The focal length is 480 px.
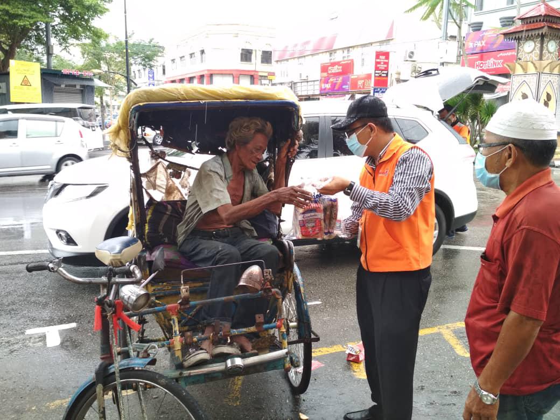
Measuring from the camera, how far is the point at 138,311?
219 cm

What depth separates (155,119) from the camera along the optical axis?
3383mm

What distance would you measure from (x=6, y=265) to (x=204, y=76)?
175 ft

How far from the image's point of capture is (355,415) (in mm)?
2850

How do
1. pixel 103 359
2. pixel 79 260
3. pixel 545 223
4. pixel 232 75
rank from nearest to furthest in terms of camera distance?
pixel 545 223 < pixel 103 359 < pixel 79 260 < pixel 232 75

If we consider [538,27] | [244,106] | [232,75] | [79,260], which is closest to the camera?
[244,106]

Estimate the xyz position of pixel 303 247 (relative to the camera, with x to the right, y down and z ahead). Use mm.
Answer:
(342, 534, 6805)

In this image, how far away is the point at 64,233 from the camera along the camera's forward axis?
16.3 ft

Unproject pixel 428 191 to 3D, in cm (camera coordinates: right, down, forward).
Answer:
(75, -9, 240)

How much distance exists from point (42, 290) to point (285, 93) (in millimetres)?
3600

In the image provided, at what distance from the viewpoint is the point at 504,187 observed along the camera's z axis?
177 centimetres

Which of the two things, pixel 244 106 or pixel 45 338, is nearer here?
pixel 244 106

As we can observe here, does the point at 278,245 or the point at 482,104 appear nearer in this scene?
the point at 278,245

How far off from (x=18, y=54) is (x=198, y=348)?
146 ft

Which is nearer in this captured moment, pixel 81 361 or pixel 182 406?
pixel 182 406

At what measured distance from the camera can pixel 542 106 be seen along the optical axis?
1711 mm

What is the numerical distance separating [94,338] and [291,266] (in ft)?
6.37

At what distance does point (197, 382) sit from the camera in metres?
2.58

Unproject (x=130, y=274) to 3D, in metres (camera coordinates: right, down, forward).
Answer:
(-0.73, 0.31, 2.32)

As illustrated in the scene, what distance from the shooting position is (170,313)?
261 centimetres

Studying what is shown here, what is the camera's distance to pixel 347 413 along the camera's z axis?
2922 millimetres

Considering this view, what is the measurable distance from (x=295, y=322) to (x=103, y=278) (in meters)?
1.41

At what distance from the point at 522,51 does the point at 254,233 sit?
588 inches
